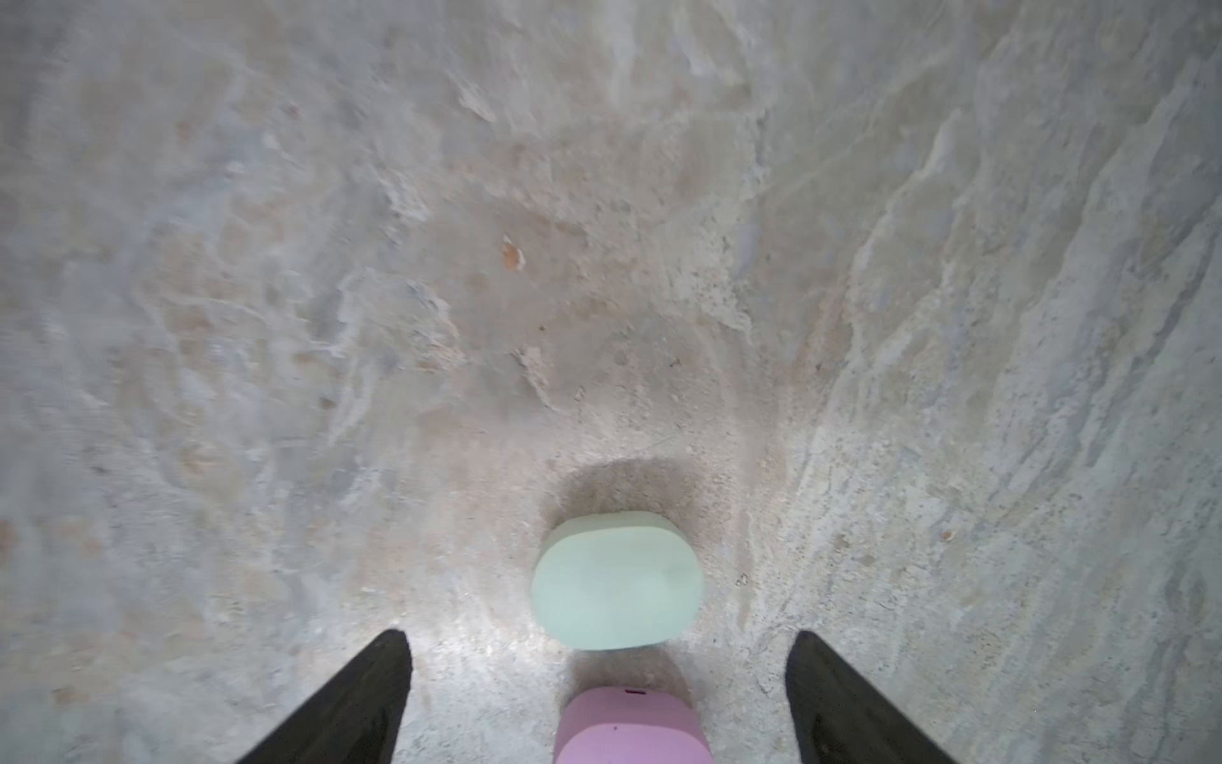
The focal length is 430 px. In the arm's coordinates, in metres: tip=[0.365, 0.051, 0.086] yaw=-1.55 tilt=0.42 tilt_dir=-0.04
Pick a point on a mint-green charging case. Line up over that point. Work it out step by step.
Mint-green charging case: at (617, 587)
Spot straight below the gripper: (590, 558)
Offset right in the picture ≈ 0.010 m
Offset up in the picture ≈ -0.010 m
Picture right, in the arm's axes = (cos(yaw), sin(yaw)) = (cos(-1.55), sin(-1.55)) = (0.021, -1.000)
Picture up, in the arm's axes = (-sin(yaw), cos(yaw)) = (1.000, 0.021)
Move = offset right · picture right + offset up · picture up = 0.010 · (0.021, -1.000) + (-0.010) · (1.000, 0.021) = (-0.010, -0.010) m
Goal = tip + move = (0.365, 0.051) + (-0.010, -0.010) = (0.355, 0.041) m
Distance to move = √((-0.010)² + (-0.010)²) = 0.014 m
Lined up before the move (within 0.02 m)? 0.014 < 0.02, so yes
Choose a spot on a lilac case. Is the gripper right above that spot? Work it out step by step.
Lilac case: at (621, 725)
Spot straight below the gripper: (590, 558)
Offset right in the picture ≈ 0.012 m
Offset up in the picture ≈ -0.059 m
Picture right, in the arm's axes = (cos(yaw), sin(yaw)) = (cos(-1.55), sin(-1.55)) = (0.021, -1.000)
Picture up, in the arm's axes = (-sin(yaw), cos(yaw)) = (1.000, 0.021)
Move = offset right · picture right + offset up · picture up = 0.012 · (0.021, -1.000) + (-0.059) · (1.000, 0.021) = (-0.059, -0.013) m
Goal = tip + move = (0.365, 0.051) + (-0.059, -0.013) = (0.306, 0.038) m
Distance to move = √((-0.059)² + (-0.013)²) = 0.060 m
Lined up (within 0.02 m)? 0.060 ≥ 0.02, so no
